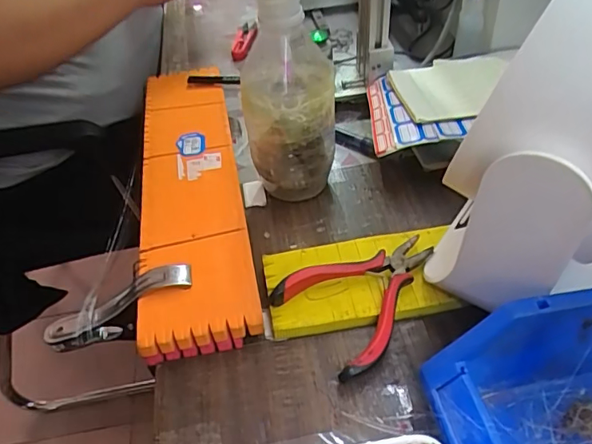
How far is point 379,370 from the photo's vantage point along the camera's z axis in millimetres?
319

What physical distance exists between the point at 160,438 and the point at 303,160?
0.748 ft

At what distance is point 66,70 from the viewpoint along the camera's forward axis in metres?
0.695

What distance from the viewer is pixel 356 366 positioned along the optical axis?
30.6 centimetres

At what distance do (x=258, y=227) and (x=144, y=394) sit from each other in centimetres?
83.1

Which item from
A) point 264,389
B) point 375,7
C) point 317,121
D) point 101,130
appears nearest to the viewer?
point 264,389

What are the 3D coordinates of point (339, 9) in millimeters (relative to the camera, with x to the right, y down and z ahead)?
(64, -315, 750)

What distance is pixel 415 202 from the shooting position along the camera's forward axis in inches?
16.77

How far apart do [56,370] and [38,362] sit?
52mm

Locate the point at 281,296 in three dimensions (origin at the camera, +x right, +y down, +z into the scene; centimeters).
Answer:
(-1.0, 5.1, 34.2)

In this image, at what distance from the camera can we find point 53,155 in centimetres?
69.9

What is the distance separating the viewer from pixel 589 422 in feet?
0.888

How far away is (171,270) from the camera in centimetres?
35.3

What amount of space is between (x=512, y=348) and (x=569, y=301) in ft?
0.121

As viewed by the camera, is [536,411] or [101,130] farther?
[101,130]

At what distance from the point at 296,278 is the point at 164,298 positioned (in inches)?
3.69

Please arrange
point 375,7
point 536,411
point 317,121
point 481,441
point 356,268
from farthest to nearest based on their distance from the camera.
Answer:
point 375,7, point 317,121, point 356,268, point 536,411, point 481,441

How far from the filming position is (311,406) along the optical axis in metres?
0.307

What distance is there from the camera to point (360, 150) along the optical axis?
0.489 m

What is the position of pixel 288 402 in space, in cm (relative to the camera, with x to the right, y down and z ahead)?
(-0.5, 11.2, 31.1)

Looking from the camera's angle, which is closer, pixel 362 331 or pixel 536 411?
pixel 536 411

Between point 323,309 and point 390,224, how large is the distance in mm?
106

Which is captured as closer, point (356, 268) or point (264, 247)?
point (356, 268)
